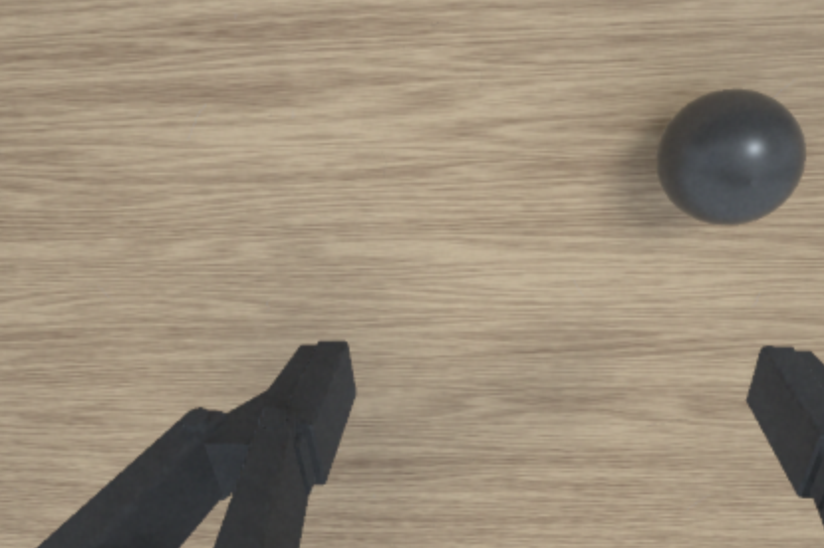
1. In the wrist view, how should the gripper be shifted to sit in line with the ball at (731, 157)? Answer in centimetres. Roughly is fine.
right 5, up 3
2. At what distance from the camera does the spot at (809, 30) appear? Answer in centimetres. Roughly is fine. Leave out the unit.
17
3. Relative to my fingertips, how far to the side is the spot at (417, 60)? Answer in centimetres. Roughly is fine.
left 4
4. What direction, left or right, puts the gripper in line with the spot at (809, 30)?
right
5. If the end effector travels 9.7 centimeters straight along where it's pointed, does it stop short of the ball at (731, 157)?
No.
6. How far ahead along the tool axis is the spot at (417, 60) from the TCP? Answer in centimetres. Roughly is fine. Leave out the unit.
9
7. From the gripper's perspective, how far above or below its aim is the spot at (417, 60)? Answer in centimetres. Roughly is fine.
up 5
8. In the camera's picture, would you move the gripper up or down to point at the spot at (809, 30)?
up
